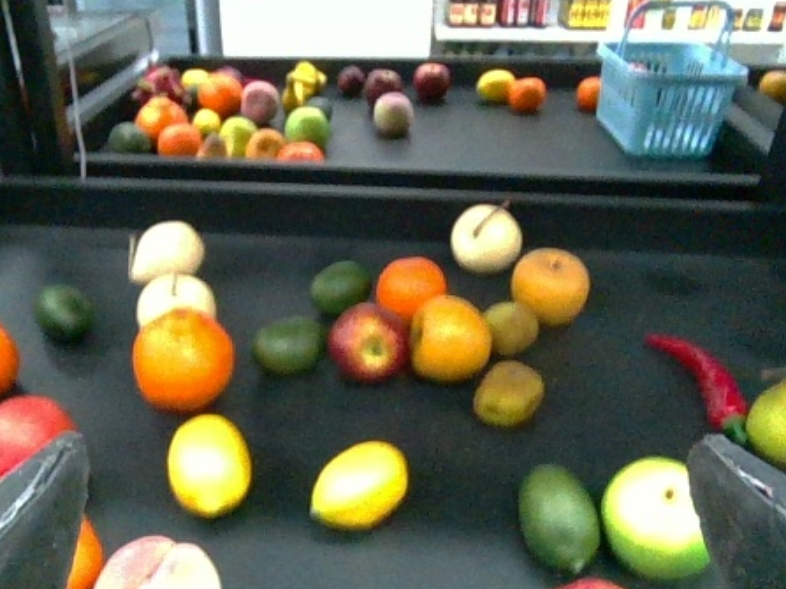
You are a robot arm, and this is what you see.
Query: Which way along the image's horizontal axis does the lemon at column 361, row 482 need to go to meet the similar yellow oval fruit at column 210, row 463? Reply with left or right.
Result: left
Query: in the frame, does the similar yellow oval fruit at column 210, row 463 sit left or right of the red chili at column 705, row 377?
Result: left
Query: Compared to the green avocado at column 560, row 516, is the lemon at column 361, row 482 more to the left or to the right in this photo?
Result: left
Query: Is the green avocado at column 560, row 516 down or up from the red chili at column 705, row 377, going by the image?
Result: down
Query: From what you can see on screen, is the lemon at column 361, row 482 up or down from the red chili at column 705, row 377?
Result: down
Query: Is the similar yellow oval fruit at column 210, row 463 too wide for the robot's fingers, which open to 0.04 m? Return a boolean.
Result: true
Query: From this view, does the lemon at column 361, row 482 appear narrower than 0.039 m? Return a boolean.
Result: false
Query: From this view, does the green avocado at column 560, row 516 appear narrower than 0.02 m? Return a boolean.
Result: false
